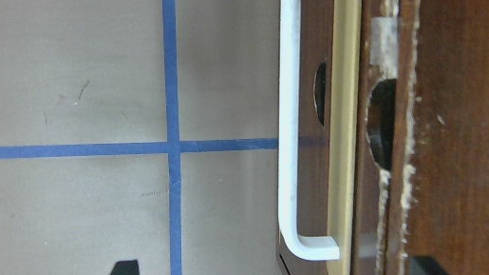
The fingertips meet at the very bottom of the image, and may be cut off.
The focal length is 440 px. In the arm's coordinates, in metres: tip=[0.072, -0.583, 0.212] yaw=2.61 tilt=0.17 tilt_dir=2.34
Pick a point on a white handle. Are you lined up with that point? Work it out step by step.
White handle: at (288, 98)
Spot straight below the gripper: (210, 137)
Offset right in the picture ~ 0.024 m
Offset up in the picture ~ 0.052 m
Picture right, in the arm's axes = (cos(yaw), sin(yaw)) = (cos(2.61), sin(2.61)) = (-0.862, 0.507)
Picture up, in the arm's axes = (-sin(yaw), cos(yaw)) = (-0.507, -0.862)
Move = offset right * picture right + offset up * picture up = 0.024 * (-0.862, 0.507) + 0.052 * (-0.507, -0.862) = (-0.047, -0.033) m
New position = tip + move = (0.072, -0.583) + (-0.047, -0.033) = (0.025, -0.616) m
Distance to move = sqrt((-0.047)**2 + (-0.033)**2) = 0.057 m
Lined up (within 0.02 m)? 0.057 >= 0.02, so no
